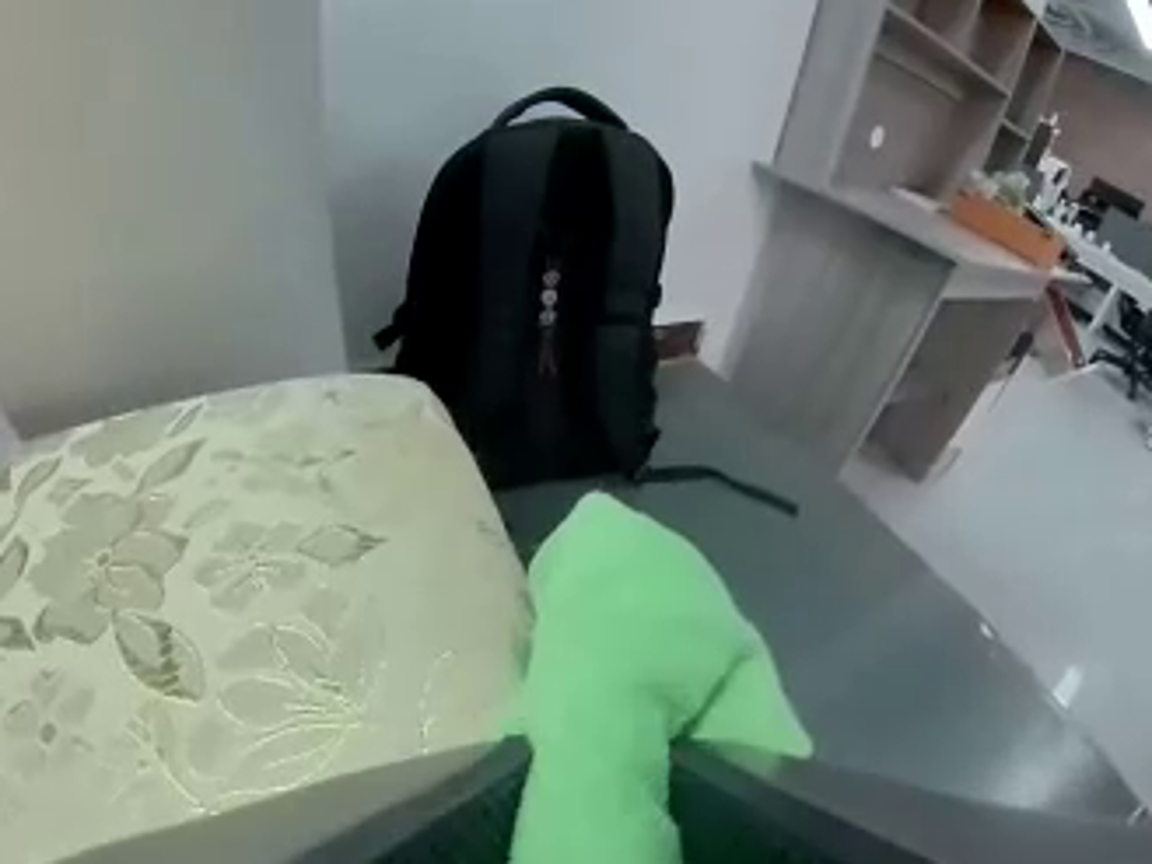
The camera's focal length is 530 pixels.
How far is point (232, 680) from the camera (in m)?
0.116
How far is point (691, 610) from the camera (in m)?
0.123
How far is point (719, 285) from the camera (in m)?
1.044
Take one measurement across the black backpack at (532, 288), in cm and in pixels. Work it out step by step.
Actual span ≈ 29.3 cm
Opposite edges: (408, 279), (656, 297)
Span in pixels = √((656 − 408)² + (297 − 279)²) = 249 px
